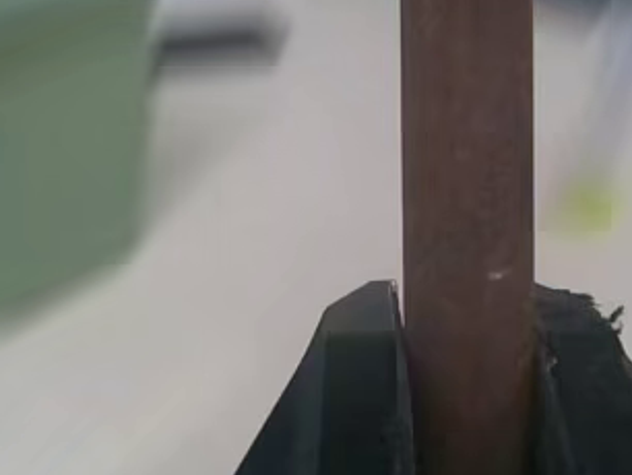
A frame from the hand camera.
How far from the camera would you say the surface at (591, 327) is (centimeters)? A rough figure will do. Return JSON. -> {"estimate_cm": 8}
How far from the camera would you say the surface at (492, 350) is (centimeters)? A rough figure will do. Return JSON. -> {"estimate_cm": 7}
How far from the camera would you say the surface at (376, 407) is (centimeters)? A rough figure will do. Return JSON. -> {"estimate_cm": 7}
How far from the camera would you say the surface at (393, 372) is (centimeters)? A rough figure will do. Return JSON. -> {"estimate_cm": 7}
How far from the camera would you say the surface at (507, 15) is (centimeters)? A rough figure will do. Return JSON. -> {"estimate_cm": 7}
How far from the camera would you say the surface at (434, 174) is (centimeters)? A rough figure will do. Return JSON. -> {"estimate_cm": 7}
Is the surface at (519, 17) less than 10 cm out from the lens? Return JSON. -> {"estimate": true}
Using depth, how far is the surface at (393, 372) from the surface at (519, 17) (centimeters)? A rough figure will do. Return JSON. -> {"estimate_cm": 3}
